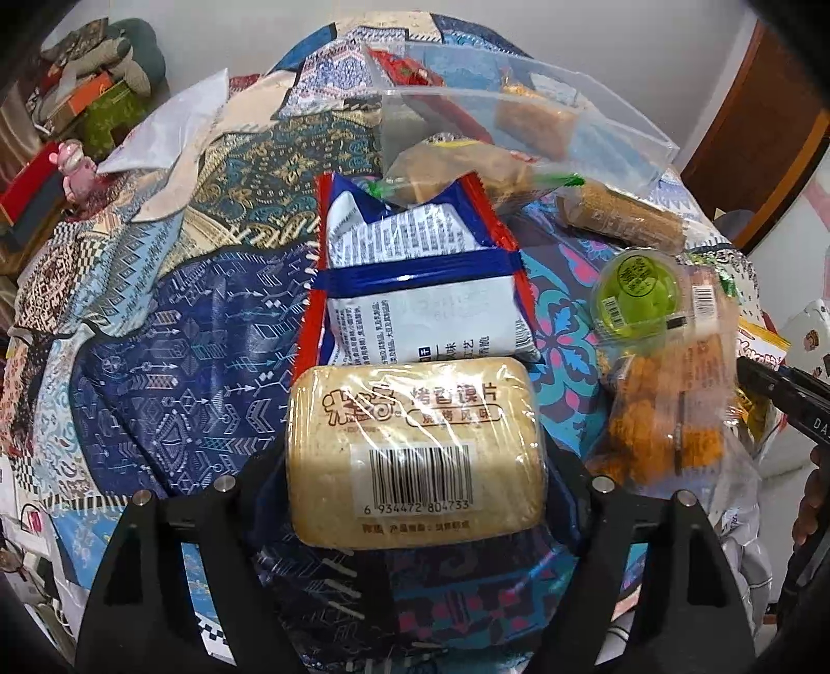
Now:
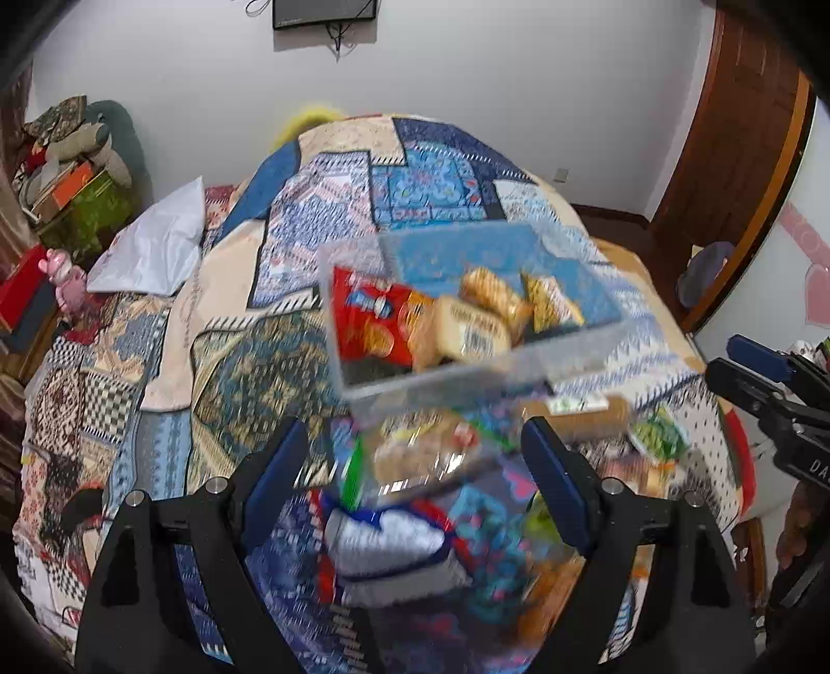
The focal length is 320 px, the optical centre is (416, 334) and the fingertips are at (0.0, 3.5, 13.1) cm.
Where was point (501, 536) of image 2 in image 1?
[566, 316]
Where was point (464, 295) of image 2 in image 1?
[507, 94]
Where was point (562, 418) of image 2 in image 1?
[620, 198]
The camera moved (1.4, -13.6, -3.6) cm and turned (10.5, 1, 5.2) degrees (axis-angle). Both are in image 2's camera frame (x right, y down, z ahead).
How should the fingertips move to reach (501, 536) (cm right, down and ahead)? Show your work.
Match in image 1: (566, 316)
Lens distortion: too large to triangulate
Estimated depth ≈ 19.3 cm
Right of the camera ≈ 6.3 cm
Down from the camera ≈ 14.8 cm
From the fingertips = (right, down, depth) - fingertips = (6.3, 14.8, 19.3) - (0.0, 3.5, 13.1) = (6.3, 11.3, 6.2) cm
Between the fingers? no
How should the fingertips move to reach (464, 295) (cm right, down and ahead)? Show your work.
Match in image 1: (507, 94)
Lens distortion: too large to triangulate
Estimated depth ≈ 29.8 cm
Right of the camera = (x - centre x) · depth / focal length = (464 - 416) · 29.8 / 320 = 4.5 cm
Down from the camera = (y - centre y) · depth / focal length = (295 - 334) · 29.8 / 320 = -3.6 cm
From the fingertips = (right, down, depth) - fingertips = (4.5, -3.6, 29.8) - (0.0, 3.5, 13.1) = (4.5, -7.1, 16.7) cm
Between the fingers? no
